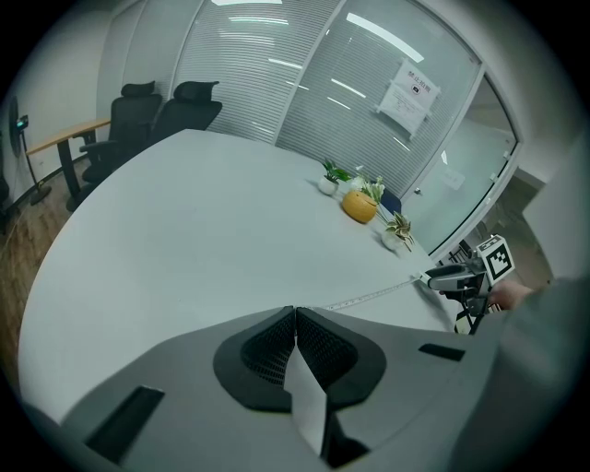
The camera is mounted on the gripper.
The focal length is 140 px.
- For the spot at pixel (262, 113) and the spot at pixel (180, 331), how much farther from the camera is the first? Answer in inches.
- 28 in
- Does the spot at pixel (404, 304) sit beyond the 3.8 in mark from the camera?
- yep
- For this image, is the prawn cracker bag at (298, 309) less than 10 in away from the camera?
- I can't find the prawn cracker bag in this picture.
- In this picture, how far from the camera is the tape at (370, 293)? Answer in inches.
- 7 in
